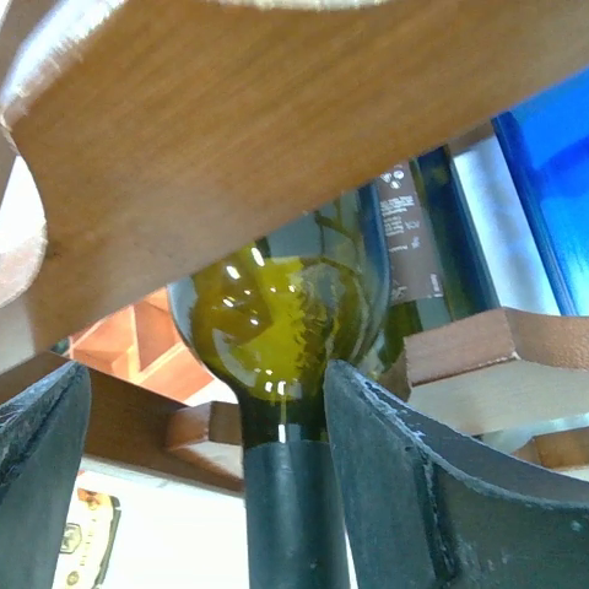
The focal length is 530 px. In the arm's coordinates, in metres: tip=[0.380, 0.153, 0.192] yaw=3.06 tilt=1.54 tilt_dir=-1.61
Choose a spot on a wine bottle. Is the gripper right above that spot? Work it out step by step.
Wine bottle: at (277, 312)
Spot straight below the gripper: (208, 371)
Offset right in the image ≈ 0.029 m
Offset up in the image ≈ 0.004 m
Image right, in the arm's axes = (cos(yaw), sin(yaw)) = (cos(3.06), sin(3.06)) = (-0.997, 0.082)
Image up, in the arm's axes = (-sin(yaw), cos(yaw)) = (-0.082, -0.997)
Move = offset right × image right + offset up × image up = 0.029 × (-0.997, 0.082) + 0.004 × (-0.082, -0.997) = (-0.029, -0.002) m
Goal = tip + move = (0.380, 0.153) + (-0.029, -0.002) = (0.351, 0.151) m
Distance to move = √((-0.029)² + (-0.002)²) = 0.029 m
Lined up (within 0.02 m)? 0.029 ≥ 0.02, so no
